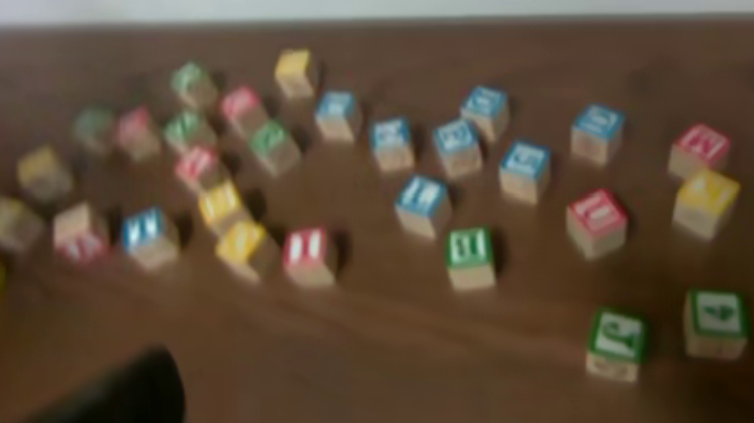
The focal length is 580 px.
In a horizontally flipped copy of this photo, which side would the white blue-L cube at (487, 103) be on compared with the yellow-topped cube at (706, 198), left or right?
right
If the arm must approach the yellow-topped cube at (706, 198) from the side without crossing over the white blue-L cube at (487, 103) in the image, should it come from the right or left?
right
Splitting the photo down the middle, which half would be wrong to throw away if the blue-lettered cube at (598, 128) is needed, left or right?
right
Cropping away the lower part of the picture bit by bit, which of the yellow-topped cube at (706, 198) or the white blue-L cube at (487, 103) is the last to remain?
the white blue-L cube
